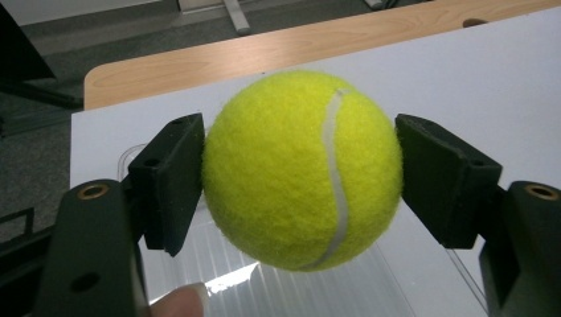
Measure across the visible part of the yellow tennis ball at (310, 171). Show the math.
Physical size ~ 6.7 cm
Edges: (203, 171), (401, 171)
Apparent size = 401 - 203 = 198 px
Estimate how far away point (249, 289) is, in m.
0.199
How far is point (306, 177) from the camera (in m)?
0.081
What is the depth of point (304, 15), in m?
1.670
